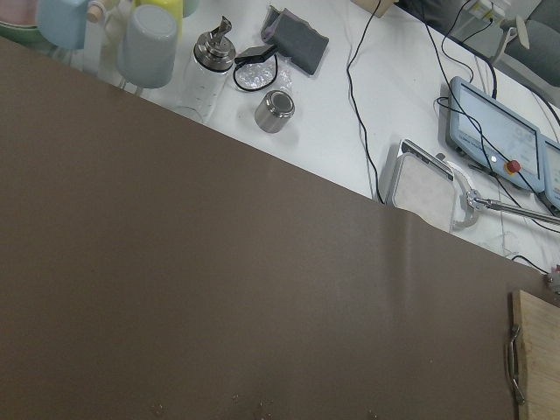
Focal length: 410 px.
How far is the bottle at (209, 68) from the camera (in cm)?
51.5
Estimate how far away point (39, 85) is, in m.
0.456
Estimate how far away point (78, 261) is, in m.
0.408
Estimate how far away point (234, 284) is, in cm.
47.1
